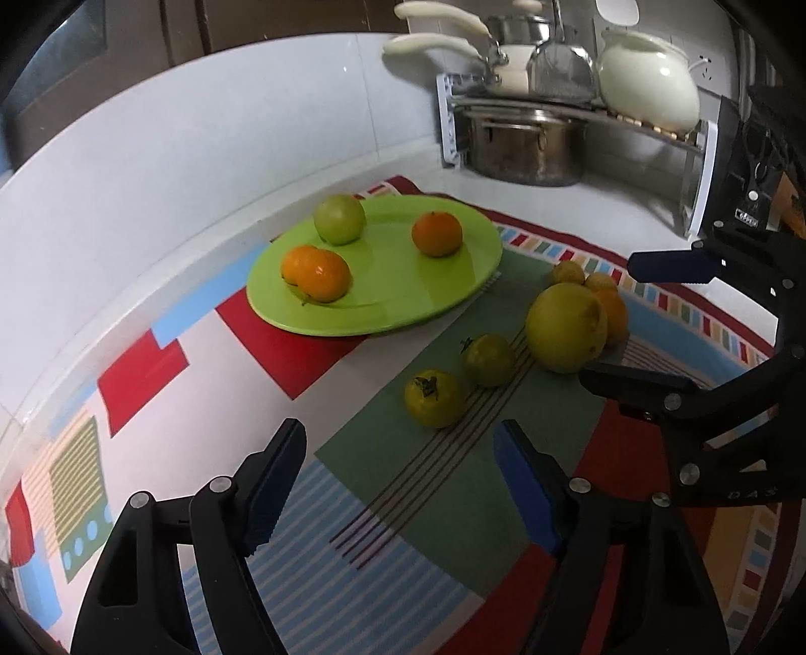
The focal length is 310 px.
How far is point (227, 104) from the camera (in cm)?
20.6
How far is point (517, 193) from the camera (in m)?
0.359
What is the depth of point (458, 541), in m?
0.112
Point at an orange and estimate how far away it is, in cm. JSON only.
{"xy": [438, 231], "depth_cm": 23.3}
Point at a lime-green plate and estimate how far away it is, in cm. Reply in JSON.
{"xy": [398, 287], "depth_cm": 23.0}
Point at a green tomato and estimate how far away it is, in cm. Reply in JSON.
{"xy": [340, 219], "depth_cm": 26.7}
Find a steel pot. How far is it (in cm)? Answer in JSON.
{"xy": [522, 146], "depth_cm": 33.6}
